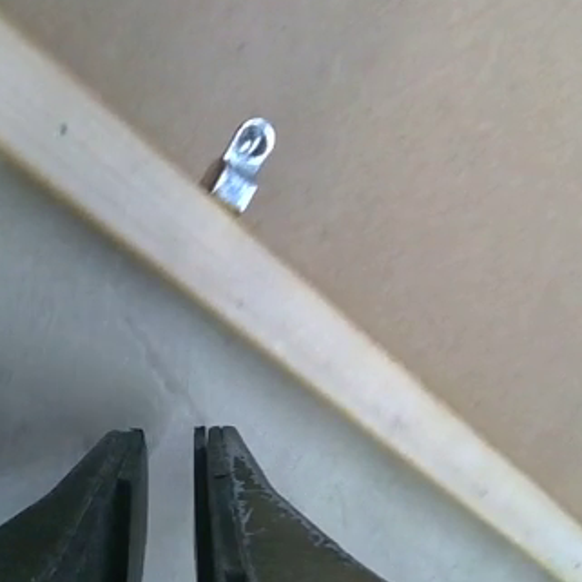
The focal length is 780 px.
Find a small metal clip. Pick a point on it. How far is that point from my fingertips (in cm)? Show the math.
Where the fingertips would meet: pixel (173, 446), depth ≈ 14.8 cm
Small metal clip: pixel (252, 142), depth ≈ 13.8 cm
Ahead = object depth − fingertip depth = 13.8 − 14.8 = -1.0 cm
Right of the fingertips ≈ 1.5 cm
Down from the fingertips ≈ -5.5 cm
Distance = √(ahead² + right² + down²) = √((-1.0)² + 1.5² + (-5.5)²) = 5.8 cm
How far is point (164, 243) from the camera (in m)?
0.130
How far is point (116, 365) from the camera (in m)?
0.150
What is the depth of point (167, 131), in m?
0.131
